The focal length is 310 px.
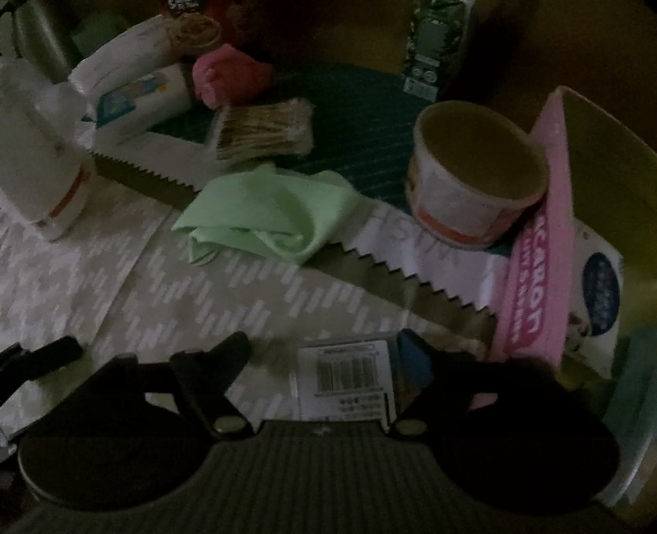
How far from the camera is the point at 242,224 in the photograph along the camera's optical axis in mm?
159

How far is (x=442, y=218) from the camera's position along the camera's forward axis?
6.10 inches

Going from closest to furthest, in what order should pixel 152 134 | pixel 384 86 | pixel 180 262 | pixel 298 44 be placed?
1. pixel 180 262
2. pixel 152 134
3. pixel 384 86
4. pixel 298 44

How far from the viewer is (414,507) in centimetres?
3.4

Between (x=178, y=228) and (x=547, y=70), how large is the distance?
1.108ft

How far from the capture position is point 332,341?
0.473 feet

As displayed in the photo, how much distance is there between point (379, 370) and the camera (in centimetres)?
13.2

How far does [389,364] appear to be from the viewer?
0.134 metres

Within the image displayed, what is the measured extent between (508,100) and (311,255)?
0.263 meters

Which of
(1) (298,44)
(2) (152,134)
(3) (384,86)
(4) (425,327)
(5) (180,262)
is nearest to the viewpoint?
(4) (425,327)

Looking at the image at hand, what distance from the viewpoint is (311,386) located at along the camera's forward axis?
0.431 feet

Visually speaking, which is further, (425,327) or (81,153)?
(81,153)

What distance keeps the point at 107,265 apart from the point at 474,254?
0.235m

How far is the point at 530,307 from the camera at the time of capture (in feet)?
0.378

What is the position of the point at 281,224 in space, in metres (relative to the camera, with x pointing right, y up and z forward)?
(-0.022, 0.022, 0.160)

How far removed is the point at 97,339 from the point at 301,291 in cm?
13.3

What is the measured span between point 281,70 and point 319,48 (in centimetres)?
6.7

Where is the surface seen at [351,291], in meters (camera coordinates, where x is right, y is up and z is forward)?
(0.015, -0.014, 0.157)

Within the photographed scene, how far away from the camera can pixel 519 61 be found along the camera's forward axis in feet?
0.641

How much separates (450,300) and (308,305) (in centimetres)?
7.5

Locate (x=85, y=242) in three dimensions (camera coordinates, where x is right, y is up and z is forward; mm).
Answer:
(-177, 17, 176)

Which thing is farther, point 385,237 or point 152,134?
point 152,134
